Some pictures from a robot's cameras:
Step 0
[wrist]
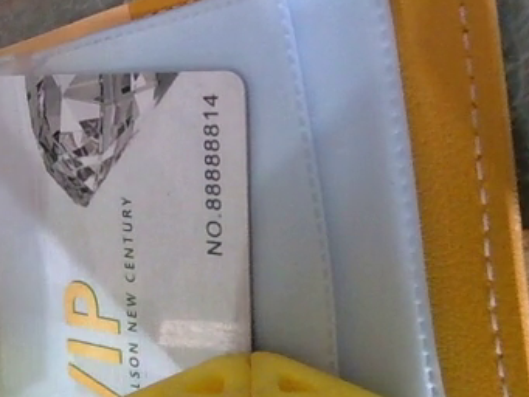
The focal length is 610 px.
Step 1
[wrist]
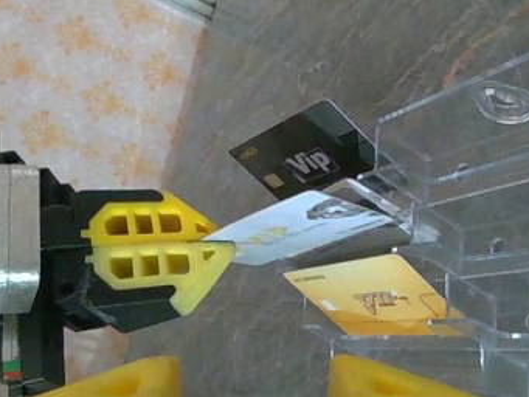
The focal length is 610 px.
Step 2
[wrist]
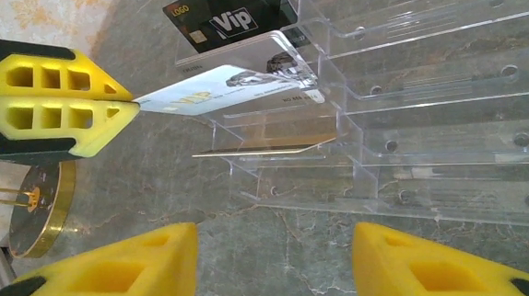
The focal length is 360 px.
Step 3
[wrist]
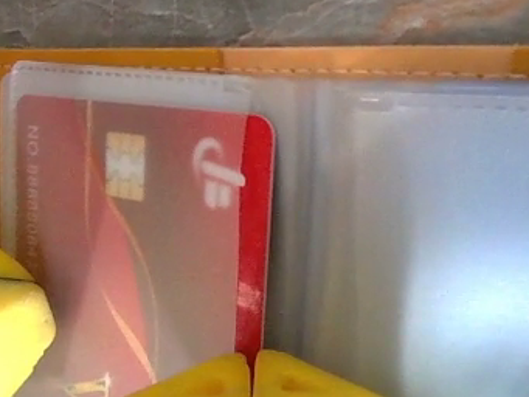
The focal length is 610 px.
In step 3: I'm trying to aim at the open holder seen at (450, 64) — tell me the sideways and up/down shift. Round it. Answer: 3 cm right and 5 cm up, roughly.
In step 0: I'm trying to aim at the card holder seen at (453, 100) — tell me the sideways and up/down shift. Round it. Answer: Move 2 cm right and 5 cm up to align with the card holder seen at (453, 100).
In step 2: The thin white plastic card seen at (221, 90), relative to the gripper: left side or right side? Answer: The thin white plastic card seen at (221, 90)? left.
